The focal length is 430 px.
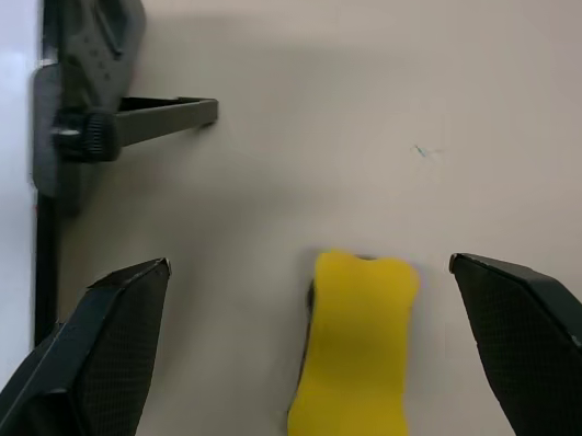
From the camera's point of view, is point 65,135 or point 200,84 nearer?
point 65,135

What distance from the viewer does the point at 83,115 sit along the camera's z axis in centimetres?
10.5

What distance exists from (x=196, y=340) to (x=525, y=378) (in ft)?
0.386

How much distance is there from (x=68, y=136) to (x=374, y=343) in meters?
0.118

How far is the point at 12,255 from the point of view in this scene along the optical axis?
0.404 ft

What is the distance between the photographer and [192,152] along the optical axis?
0.659 ft

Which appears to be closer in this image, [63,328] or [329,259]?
[63,328]

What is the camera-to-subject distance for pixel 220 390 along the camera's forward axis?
155 mm

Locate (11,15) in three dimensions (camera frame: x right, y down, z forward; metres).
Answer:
(-0.078, -0.056, 0.117)

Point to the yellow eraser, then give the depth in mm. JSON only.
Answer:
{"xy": [355, 363], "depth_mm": 153}

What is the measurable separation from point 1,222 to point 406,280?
137 mm

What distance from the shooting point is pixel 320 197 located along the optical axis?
0.189 meters

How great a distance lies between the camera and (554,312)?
7.1 centimetres

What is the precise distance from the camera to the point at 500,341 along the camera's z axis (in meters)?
0.084

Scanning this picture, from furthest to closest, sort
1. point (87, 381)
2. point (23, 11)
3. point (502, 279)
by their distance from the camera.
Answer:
point (23, 11) > point (502, 279) > point (87, 381)

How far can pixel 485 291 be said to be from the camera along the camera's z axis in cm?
9.1

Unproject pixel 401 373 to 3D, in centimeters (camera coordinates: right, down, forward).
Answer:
(3.8, 5.4, 15.0)

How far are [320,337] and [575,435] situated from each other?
98mm
